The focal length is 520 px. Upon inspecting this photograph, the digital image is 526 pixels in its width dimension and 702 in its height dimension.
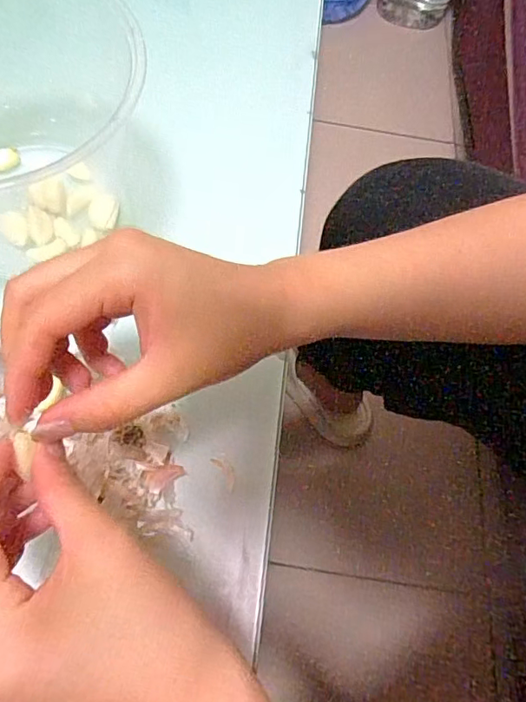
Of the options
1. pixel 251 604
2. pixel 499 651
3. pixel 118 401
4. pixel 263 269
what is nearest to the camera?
pixel 118 401

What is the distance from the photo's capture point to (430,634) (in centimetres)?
72.8

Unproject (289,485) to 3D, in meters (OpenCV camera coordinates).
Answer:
(0.035, 0.188, 0.767)

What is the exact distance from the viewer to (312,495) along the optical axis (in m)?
0.769

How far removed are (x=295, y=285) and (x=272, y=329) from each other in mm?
22

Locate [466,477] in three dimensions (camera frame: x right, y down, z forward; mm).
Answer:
(283, 174, 774)

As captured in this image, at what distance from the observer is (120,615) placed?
17.9 cm

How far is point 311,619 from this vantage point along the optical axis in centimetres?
72.5

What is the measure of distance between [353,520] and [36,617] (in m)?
0.652

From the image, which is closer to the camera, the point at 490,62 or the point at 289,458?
the point at 289,458

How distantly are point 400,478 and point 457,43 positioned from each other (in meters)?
0.878

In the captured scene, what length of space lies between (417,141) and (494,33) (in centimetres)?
23.6

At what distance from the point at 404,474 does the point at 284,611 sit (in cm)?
24.6

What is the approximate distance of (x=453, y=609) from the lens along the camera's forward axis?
0.736m

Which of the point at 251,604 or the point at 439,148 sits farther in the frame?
the point at 439,148

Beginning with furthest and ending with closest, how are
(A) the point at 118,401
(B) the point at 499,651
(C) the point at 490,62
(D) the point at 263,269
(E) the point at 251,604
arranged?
1. (C) the point at 490,62
2. (B) the point at 499,651
3. (E) the point at 251,604
4. (D) the point at 263,269
5. (A) the point at 118,401

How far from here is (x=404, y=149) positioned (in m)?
1.053

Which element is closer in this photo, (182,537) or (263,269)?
(263,269)

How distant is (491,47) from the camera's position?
99.3 cm

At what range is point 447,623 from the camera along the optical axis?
73.1 cm

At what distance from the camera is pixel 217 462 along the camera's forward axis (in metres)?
0.315

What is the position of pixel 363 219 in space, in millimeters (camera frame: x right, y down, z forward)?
(81, -109, 422)

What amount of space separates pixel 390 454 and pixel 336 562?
0.546 feet
